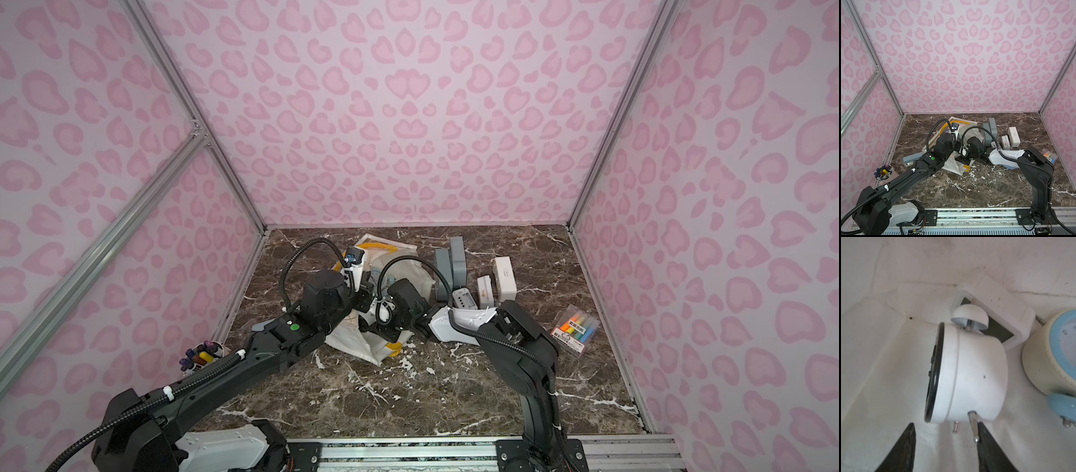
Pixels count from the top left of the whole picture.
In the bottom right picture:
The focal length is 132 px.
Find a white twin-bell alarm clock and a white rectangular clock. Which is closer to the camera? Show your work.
White twin-bell alarm clock: at (973, 375), depth ≈ 8.8 cm
White rectangular clock: at (997, 304), depth ≈ 11.6 cm
Compare the depths: 8.8 < 11.6
Closer to the camera: white twin-bell alarm clock
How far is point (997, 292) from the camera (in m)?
0.121
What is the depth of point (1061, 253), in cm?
13.2
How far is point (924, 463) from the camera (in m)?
0.117
